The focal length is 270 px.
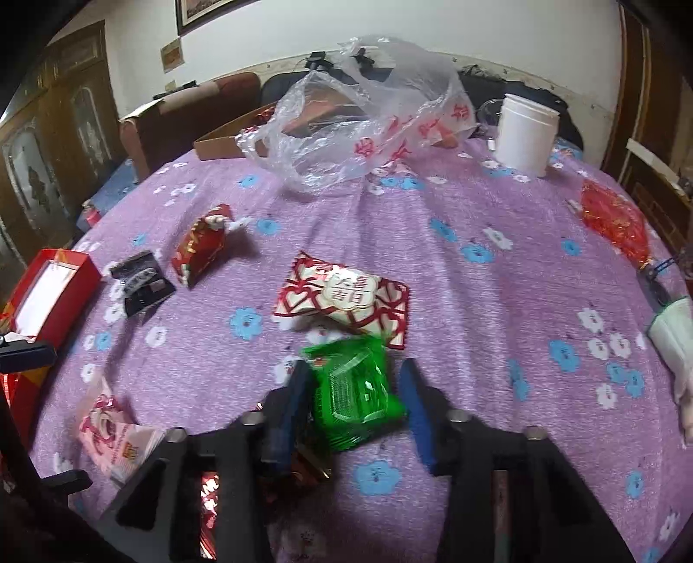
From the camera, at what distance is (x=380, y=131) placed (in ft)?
0.781

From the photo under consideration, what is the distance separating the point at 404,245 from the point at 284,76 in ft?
5.429

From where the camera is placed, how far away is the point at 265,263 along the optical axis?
179mm

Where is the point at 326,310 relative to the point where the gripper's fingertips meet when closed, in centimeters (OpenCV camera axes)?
(-1.5, -3.1, 0.4)

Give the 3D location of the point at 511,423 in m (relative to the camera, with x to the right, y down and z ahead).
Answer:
(0.076, 0.060, 0.102)

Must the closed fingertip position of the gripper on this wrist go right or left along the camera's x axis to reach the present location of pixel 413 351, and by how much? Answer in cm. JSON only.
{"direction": "right", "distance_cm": 2.9}

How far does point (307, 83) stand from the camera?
0.230 metres

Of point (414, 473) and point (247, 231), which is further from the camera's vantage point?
point (247, 231)

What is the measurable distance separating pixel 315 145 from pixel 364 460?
0.246 m

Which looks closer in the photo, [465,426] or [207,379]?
[465,426]

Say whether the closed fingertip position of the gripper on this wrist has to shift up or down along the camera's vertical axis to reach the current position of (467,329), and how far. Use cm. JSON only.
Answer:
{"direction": "up", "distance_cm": 1.9}

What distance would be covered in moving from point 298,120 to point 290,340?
0.241 meters

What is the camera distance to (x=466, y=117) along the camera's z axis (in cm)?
23.2

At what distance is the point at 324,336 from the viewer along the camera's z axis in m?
0.140

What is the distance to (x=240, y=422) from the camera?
0.073 m

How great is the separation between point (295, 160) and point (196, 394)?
8.05 inches

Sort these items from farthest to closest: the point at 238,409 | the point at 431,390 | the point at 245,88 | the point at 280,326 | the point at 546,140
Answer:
1. the point at 245,88
2. the point at 546,140
3. the point at 280,326
4. the point at 238,409
5. the point at 431,390

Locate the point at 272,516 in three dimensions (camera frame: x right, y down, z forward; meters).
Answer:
(-0.035, 0.094, 0.082)

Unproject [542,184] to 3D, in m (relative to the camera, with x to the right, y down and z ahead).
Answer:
(0.239, -0.144, 0.252)

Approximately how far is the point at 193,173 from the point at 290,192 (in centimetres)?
21.5

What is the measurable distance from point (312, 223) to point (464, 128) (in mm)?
215

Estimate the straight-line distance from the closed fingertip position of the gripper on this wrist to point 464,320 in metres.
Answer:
0.066

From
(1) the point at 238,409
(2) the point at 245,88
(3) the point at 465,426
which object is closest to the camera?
(3) the point at 465,426

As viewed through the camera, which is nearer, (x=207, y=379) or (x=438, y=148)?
(x=207, y=379)

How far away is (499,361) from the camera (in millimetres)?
123

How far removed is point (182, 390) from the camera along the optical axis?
4.70 inches

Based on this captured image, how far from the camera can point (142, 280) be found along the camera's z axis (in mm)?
149
